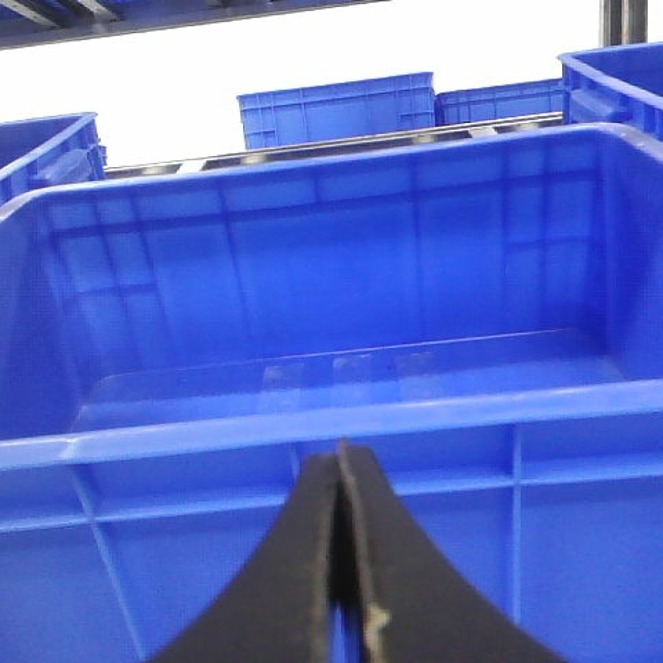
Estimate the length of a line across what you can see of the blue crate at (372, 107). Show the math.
Actual span ≈ 43.0 cm
Edges: (242, 122), (434, 98)
Span in pixels = sqrt((434 - 242)^2 + (122 - 98)^2) = 193 px
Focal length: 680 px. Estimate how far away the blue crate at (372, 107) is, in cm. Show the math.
Distance from the camera = focal length * actual span / span in pixels = 680 * 43.0 / 193 = 151.5 cm
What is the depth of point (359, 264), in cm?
51.7
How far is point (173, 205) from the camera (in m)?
0.498
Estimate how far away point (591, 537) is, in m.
0.231
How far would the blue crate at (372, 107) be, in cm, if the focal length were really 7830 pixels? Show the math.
Distance from the camera = focal length * actual span / span in pixels = 7830 * 43.0 / 193 = 1744.5 cm
